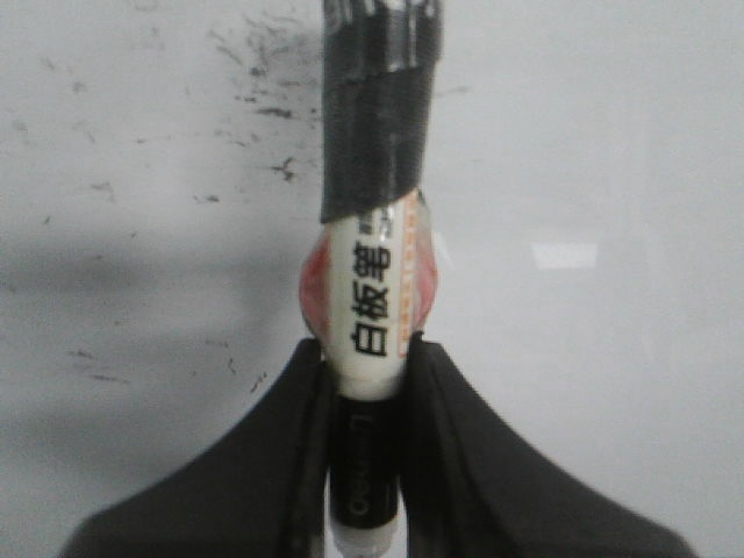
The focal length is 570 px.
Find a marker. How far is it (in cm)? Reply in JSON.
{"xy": [367, 284], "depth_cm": 10.2}
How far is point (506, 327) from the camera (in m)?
0.203
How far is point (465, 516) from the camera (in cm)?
6.8
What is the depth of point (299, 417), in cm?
8.7
